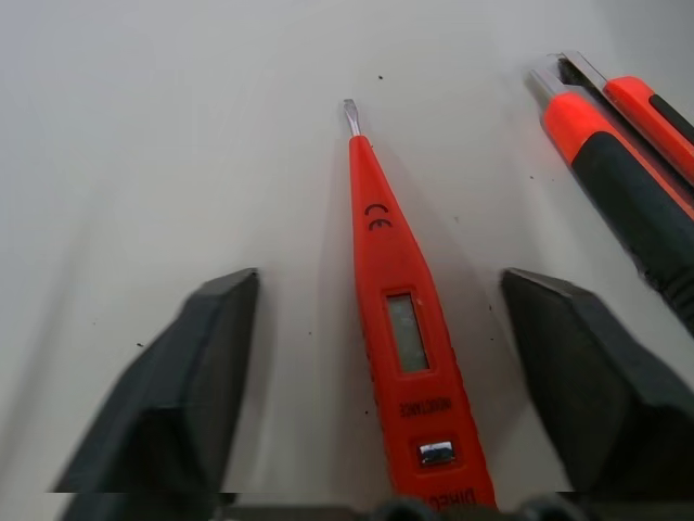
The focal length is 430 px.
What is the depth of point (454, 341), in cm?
9.8
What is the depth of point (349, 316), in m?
0.102
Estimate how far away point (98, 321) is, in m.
0.103
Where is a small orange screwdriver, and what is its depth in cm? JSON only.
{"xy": [388, 293], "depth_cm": 9.4}
